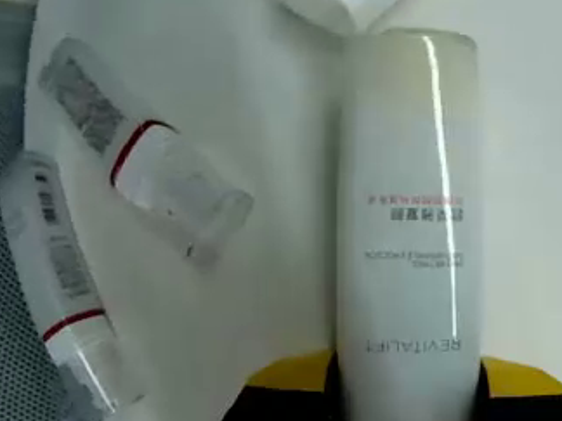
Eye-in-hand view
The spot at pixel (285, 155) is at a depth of 133 mm.
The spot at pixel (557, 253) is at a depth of 105 mm.
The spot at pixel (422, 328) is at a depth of 80 mm.
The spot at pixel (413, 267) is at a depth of 81 mm.
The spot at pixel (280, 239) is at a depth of 132 mm.
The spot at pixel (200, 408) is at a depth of 139 mm.
